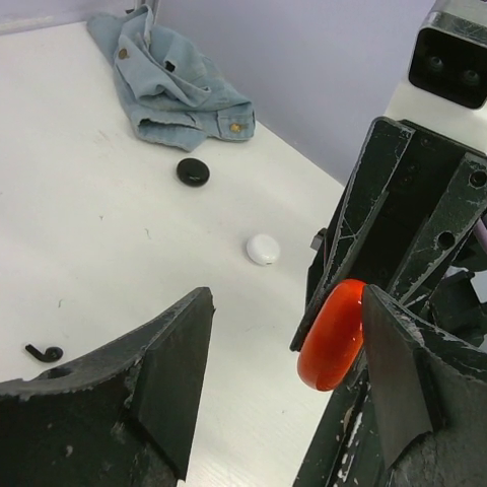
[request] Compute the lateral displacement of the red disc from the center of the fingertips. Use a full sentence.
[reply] The lateral move that lines the hand up with the red disc is 1.9 centimetres to the right.
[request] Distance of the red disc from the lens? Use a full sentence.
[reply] Measured from the camera, the red disc is 15.4 centimetres away.
